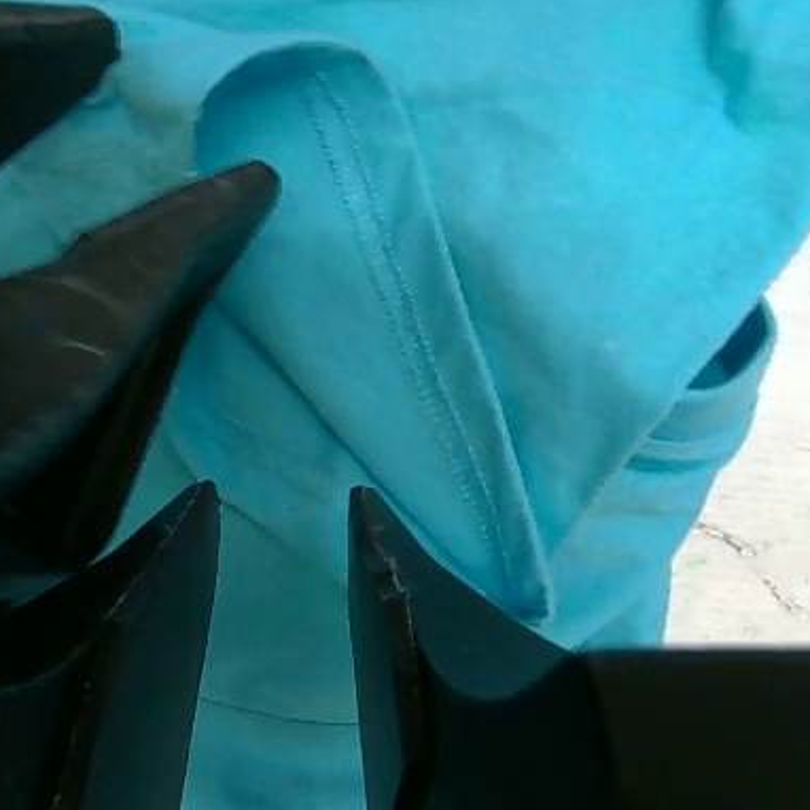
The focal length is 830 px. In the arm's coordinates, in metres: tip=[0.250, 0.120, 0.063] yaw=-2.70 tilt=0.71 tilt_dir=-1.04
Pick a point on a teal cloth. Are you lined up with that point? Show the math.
Teal cloth: pixel (558, 121)
Spot straight below the gripper: (305, 449)
Gap right in the image ≈ 0.052 m
Gap up in the image ≈ 0.072 m
Image right, in the arm's axes = (cos(yaw), sin(yaw)) = (cos(-2.70), sin(-2.70)) = (-0.904, -0.427)
Image up, in the arm's axes = (-sin(yaw), cos(yaw)) = (0.427, -0.904)
Move = gap right × image right + gap up × image up = 0.052 × (-0.904, -0.427) + 0.072 × (0.427, -0.904) = (-0.016, -0.087) m
Target = tip + move = (0.250, 0.120) + (-0.016, -0.087) = (0.234, 0.033) m
Distance to move = √((-0.016)² + (-0.087)²) = 0.088 m
Lined up (within 0.02 m)? 0.088 ≥ 0.02, so no
